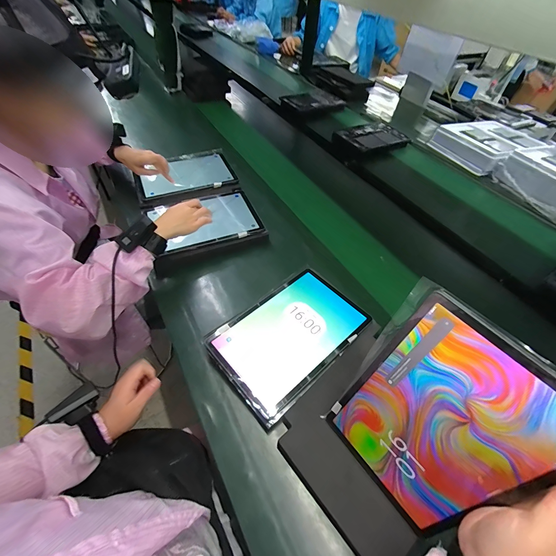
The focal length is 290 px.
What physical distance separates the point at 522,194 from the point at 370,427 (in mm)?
945

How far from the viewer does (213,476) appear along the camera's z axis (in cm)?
47.7

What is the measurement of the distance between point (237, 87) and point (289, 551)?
1.444m

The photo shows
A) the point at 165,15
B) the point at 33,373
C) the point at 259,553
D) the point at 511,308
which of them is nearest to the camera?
the point at 259,553

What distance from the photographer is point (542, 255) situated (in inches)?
25.67

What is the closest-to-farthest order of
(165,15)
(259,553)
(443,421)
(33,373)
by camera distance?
(443,421)
(259,553)
(165,15)
(33,373)

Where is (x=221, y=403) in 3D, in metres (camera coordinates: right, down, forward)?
(-0.089, 0.198, 0.456)

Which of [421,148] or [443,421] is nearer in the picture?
[443,421]

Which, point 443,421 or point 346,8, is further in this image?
point 346,8

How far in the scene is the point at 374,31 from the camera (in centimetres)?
178.7

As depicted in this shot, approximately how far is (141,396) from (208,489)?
0.175m

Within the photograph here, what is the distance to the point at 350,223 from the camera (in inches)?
34.00

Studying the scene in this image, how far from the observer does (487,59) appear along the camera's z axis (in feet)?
4.346

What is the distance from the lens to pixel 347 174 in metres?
0.945

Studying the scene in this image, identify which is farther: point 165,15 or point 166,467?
point 165,15

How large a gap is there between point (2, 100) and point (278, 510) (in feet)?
2.421

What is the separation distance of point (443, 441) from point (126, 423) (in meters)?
0.438

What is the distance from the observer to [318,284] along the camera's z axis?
2.578 feet

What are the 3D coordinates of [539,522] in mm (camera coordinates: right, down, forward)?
(201, 188, 222)

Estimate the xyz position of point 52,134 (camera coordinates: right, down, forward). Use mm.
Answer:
(-498, -316, 639)

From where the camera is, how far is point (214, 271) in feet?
2.094

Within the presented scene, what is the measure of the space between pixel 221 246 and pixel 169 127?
3.286ft

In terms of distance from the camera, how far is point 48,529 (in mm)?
233
